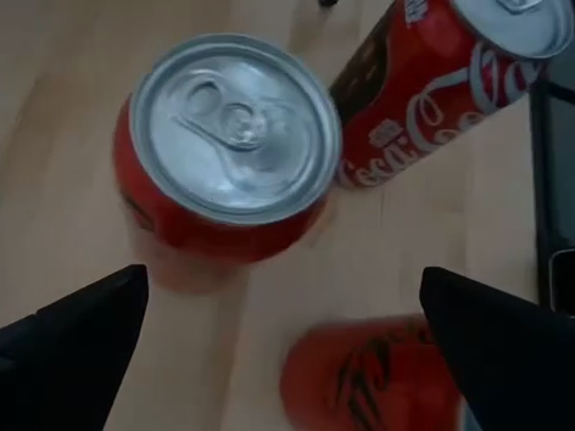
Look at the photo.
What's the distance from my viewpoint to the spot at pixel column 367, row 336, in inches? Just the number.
5.8

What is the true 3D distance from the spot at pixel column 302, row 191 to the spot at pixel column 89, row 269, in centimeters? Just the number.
13.9

